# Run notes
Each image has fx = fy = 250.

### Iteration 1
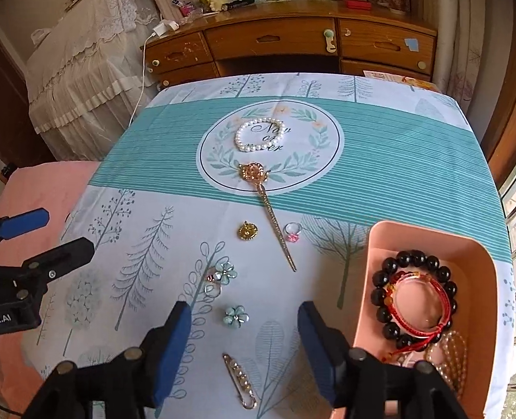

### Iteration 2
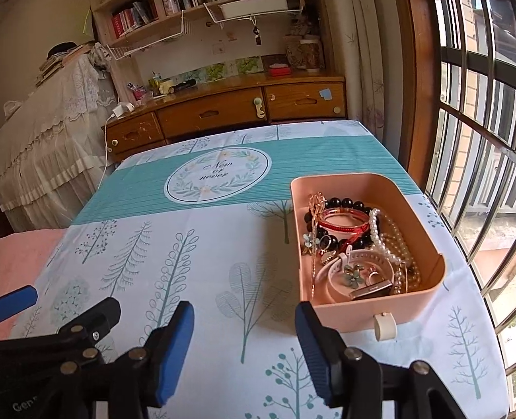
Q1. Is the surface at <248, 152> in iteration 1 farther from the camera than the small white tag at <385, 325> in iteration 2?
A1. yep

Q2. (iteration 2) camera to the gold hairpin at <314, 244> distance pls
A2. 242 millimeters

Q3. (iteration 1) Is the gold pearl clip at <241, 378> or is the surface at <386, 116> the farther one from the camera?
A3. the surface at <386, 116>

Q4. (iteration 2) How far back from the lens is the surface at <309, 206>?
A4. 315 millimeters

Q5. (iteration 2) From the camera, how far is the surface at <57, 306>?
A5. 243 millimeters

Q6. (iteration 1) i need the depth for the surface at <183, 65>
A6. 913 millimeters

